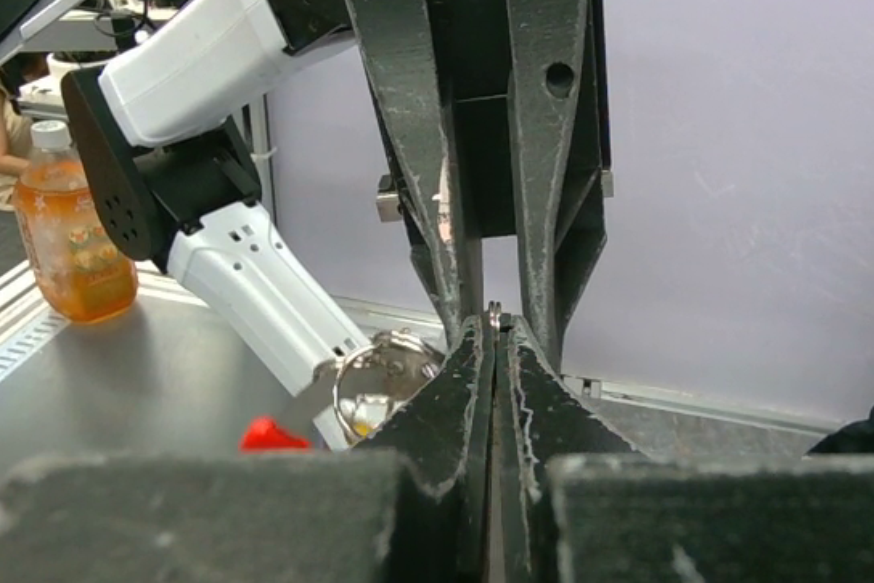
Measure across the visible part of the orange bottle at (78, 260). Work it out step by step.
True size ≈ 17.4 cm
Edge pixels: (30, 160), (107, 319)
Apparent size = sqrt((107 - 30)^2 + (319 - 160)^2) = 177 px
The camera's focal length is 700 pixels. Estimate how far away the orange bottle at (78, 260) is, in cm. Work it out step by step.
Depth = focal length * true size / apparent size = 700 * 17.4 / 177 = 68.8 cm
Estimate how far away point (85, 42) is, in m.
0.569
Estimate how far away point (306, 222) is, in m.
0.767
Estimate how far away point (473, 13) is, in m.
0.188
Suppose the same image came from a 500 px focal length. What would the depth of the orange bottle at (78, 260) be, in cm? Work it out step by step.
Depth = focal length * true size / apparent size = 500 * 17.4 / 177 = 49.2 cm
